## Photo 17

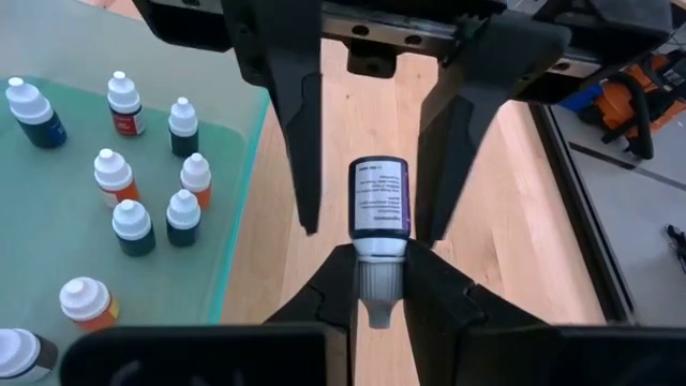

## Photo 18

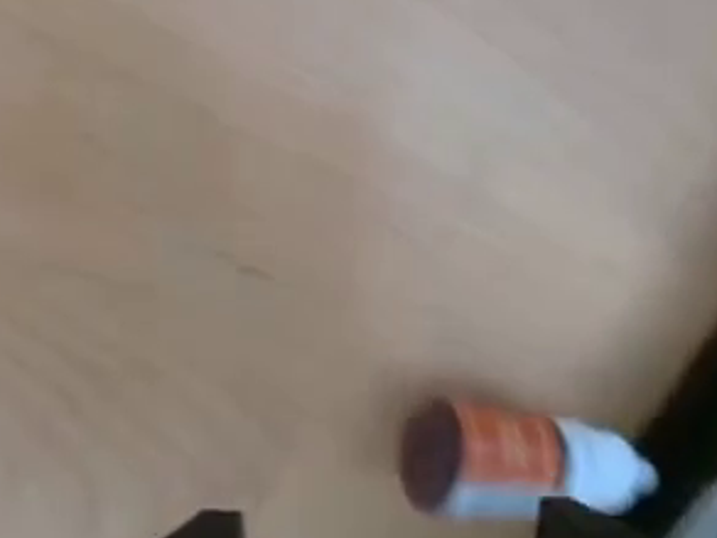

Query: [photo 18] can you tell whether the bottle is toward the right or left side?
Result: right
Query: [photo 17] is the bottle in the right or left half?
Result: left
